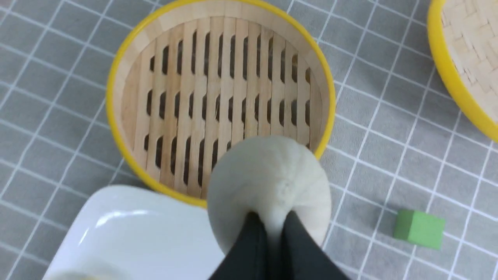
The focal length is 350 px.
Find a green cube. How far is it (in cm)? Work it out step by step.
Pixel: (419, 228)
Opposite edges: (415, 244), (423, 212)
Size in the image = sqrt((423 - 415)**2 + (244 - 212)**2) = 33 px
Actual size ~ 3.3 cm
Distance from the camera = focal length * actual size / size in the image = 350 * 3.3 / 33 = 35.0 cm
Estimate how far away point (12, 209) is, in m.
0.340
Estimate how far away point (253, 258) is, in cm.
8.2
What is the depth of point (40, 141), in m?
0.354
